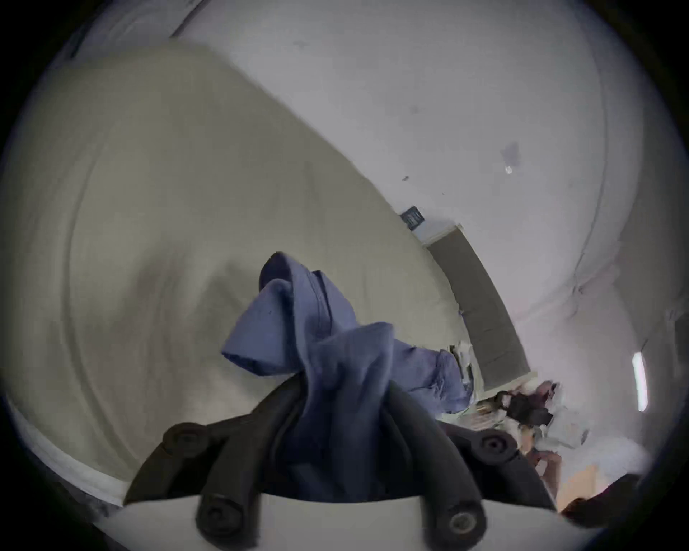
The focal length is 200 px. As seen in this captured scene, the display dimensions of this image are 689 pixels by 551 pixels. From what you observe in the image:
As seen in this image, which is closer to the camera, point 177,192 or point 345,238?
point 177,192

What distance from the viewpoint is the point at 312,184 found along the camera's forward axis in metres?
0.42

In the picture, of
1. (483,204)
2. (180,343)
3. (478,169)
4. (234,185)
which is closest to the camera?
(180,343)

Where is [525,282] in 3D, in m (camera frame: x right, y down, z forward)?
(2.837, 0.090, 2.386)

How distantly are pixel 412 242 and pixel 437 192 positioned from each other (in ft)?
1.64

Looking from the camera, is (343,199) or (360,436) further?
(343,199)

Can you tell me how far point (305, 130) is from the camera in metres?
0.69

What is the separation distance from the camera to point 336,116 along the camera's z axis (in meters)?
0.81

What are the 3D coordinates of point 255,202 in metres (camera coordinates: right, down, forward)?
(-0.123, -0.103, 0.252)

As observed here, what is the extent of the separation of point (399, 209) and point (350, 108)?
0.74m

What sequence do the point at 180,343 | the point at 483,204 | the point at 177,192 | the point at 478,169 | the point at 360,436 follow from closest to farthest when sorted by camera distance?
the point at 360,436
the point at 180,343
the point at 177,192
the point at 478,169
the point at 483,204

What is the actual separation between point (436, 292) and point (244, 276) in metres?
0.89

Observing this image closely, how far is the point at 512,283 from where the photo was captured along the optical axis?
2.36 meters

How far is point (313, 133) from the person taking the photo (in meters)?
0.77

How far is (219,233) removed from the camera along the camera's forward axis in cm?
18.7

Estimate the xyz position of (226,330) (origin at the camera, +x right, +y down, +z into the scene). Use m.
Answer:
(-0.102, 0.047, 0.153)

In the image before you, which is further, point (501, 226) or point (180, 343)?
point (501, 226)

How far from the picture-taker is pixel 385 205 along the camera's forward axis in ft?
3.48

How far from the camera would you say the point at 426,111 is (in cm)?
79.3

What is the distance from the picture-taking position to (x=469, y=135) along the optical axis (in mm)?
883

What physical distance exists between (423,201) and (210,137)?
1.33m

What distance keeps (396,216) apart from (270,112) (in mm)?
884

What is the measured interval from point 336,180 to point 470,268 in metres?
1.07
